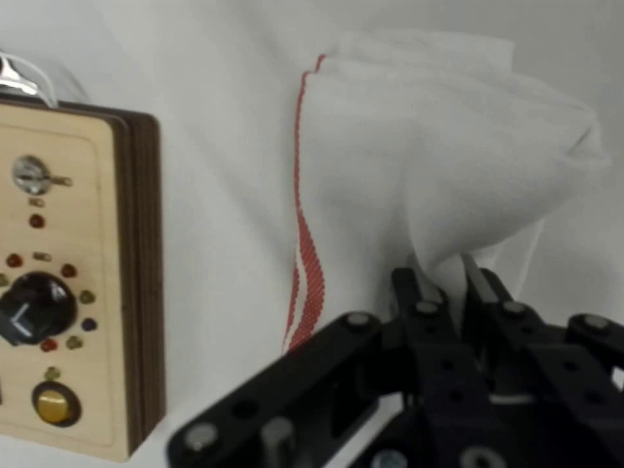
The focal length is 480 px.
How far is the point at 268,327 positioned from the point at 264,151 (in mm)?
81

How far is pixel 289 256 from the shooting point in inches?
8.19

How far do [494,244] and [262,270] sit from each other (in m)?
0.102

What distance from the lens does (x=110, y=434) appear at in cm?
22.0

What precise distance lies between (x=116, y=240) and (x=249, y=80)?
8.0 cm

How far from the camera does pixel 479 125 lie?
14.3cm

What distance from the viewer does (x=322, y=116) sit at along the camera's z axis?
16.1 centimetres

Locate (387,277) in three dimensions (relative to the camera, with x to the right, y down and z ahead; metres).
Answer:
(0.027, 0.016, 0.167)

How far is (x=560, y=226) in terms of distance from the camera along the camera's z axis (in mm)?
178

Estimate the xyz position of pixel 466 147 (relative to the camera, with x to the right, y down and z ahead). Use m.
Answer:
(0.046, -0.026, 0.140)

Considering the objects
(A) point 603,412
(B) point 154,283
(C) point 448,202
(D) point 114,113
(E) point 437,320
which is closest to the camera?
(A) point 603,412

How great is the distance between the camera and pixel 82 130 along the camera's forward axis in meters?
0.178

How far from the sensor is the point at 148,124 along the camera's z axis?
197mm

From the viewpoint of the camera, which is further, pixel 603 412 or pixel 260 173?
pixel 260 173

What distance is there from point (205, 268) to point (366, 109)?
10.7 cm

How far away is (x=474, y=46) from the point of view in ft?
0.527

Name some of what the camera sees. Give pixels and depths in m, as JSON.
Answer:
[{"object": "white towel", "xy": [357, 162], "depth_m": 0.161}]

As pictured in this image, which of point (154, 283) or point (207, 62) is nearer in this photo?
point (207, 62)
